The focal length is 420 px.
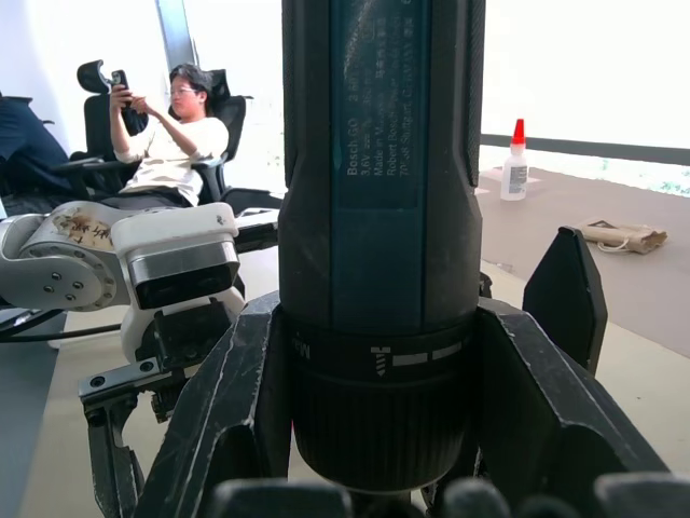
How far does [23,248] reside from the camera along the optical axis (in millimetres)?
233

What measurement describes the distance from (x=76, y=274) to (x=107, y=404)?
0.11 meters

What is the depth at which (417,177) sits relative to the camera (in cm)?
6.8

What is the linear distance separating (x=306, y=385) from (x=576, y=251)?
0.303ft

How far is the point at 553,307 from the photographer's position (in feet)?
0.45

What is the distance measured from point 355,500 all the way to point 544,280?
0.308ft

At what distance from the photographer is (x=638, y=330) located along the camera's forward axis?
0.32 m

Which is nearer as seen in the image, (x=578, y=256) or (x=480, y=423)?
(x=480, y=423)

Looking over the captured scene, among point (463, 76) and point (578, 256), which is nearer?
point (463, 76)

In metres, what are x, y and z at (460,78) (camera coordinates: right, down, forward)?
(0.018, -0.028, 0.068)

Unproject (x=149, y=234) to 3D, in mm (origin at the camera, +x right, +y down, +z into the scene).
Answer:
(-77, -8, 161)

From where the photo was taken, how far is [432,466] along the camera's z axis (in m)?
0.08

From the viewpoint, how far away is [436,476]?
0.08 m

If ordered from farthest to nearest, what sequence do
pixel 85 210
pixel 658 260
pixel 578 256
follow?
pixel 658 260, pixel 85 210, pixel 578 256

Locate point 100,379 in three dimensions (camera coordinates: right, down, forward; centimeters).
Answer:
(-9.7, 4.8, 16.2)

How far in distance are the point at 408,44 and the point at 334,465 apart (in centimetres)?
7.6

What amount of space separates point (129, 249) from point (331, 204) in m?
0.12

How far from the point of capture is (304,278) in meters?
0.07

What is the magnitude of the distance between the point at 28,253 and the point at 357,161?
0.24 metres

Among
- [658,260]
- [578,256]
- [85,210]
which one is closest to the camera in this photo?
[578,256]

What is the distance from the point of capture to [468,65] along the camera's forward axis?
6.9 centimetres

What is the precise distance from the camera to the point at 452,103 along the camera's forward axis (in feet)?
0.22
